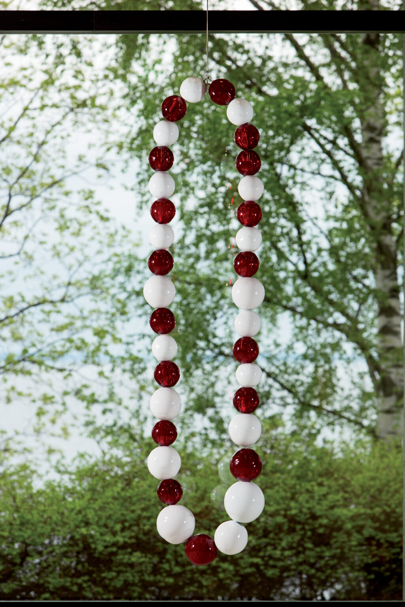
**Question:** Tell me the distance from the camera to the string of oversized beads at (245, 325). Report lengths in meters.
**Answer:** 2.5 m

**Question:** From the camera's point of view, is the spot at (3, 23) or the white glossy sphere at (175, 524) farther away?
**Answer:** the spot at (3, 23)

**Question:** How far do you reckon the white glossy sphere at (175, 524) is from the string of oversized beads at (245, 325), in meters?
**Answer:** 0.6 m

